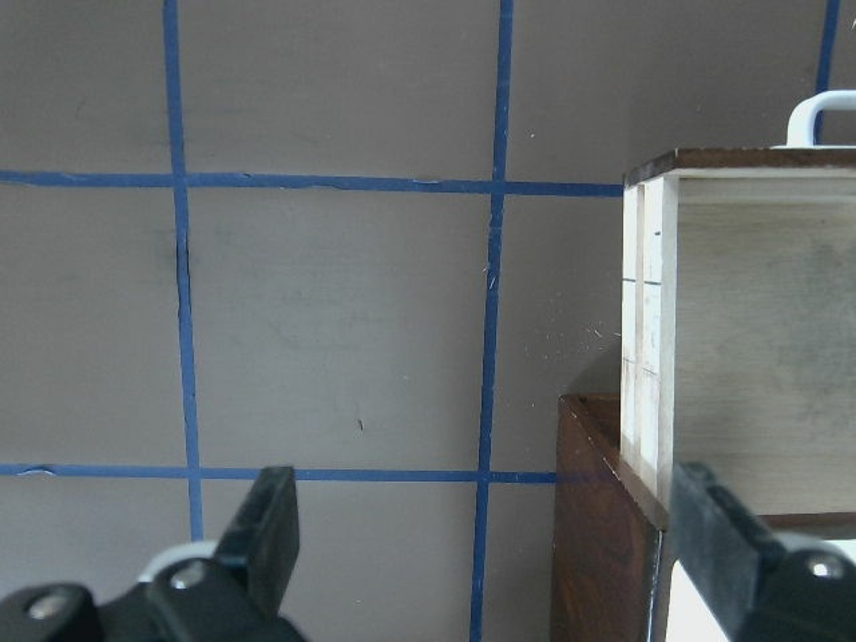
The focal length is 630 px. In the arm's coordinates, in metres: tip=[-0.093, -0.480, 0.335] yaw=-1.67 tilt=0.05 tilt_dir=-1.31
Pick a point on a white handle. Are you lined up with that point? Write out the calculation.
White handle: at (812, 107)
Spot straight below the gripper: (444, 288)
Offset right in the image ≈ 0.194 m
Offset up in the image ≈ 0.113 m
Image right, in the arm's axes = (cos(yaw), sin(yaw)) = (cos(-1.67), sin(-1.67)) = (-0.099, -0.995)
Image up, in the arm's axes = (-sin(yaw), cos(yaw)) = (0.995, -0.099)
Move = offset right * image right + offset up * image up = 0.194 * (-0.099, -0.995) + 0.113 * (0.995, -0.099) = (0.093, -0.204) m
Goal = tip + move = (-0.093, -0.480) + (0.093, -0.204) = (0.000, -0.684) m
Distance to move = sqrt(0.093^2 + (-0.204)^2) = 0.224 m
Lined up (within 0.02 m)? 0.224 >= 0.02, so no
